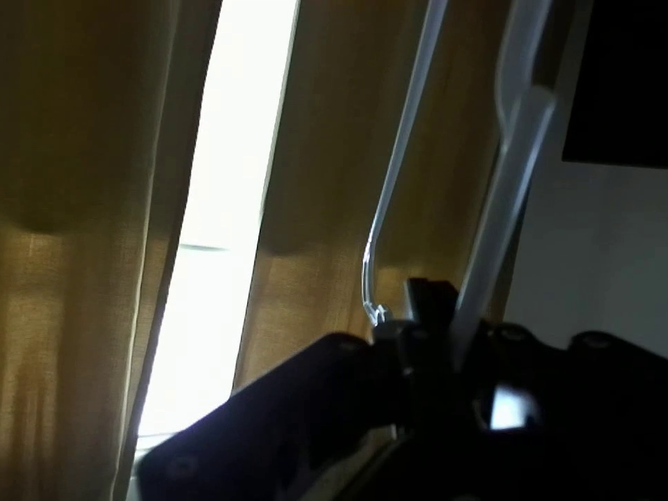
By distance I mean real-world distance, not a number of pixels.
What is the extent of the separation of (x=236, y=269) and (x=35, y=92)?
529 millimetres

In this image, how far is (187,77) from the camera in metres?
1.003

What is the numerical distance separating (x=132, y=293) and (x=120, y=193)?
7.71 inches

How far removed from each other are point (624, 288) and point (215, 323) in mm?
1282

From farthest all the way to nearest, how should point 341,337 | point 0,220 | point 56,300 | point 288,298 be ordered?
1. point 288,298
2. point 56,300
3. point 0,220
4. point 341,337

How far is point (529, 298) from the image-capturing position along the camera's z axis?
5.746ft

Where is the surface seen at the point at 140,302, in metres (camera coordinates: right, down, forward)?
(-0.391, 0.105, 1.029)

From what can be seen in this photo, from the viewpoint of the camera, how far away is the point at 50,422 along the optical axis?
39.97 inches

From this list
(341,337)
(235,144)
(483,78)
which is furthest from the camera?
(483,78)

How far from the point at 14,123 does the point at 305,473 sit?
38.95 inches

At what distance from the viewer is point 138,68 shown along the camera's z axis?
942 mm

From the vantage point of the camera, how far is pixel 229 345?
4.045 ft

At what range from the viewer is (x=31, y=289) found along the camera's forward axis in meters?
0.966

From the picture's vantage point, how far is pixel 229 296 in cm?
120.6

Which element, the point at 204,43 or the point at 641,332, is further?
the point at 641,332

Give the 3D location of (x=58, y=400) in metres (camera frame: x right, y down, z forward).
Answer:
(-0.548, 0.299, 1.016)

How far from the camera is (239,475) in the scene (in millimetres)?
86

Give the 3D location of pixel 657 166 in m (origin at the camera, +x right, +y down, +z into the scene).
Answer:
(0.916, -0.237, 1.443)

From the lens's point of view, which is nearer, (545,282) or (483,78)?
(483,78)

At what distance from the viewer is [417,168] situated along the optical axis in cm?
140.0

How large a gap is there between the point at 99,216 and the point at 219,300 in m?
0.346

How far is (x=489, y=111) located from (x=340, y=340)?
4.541ft

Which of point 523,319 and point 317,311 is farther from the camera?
point 523,319
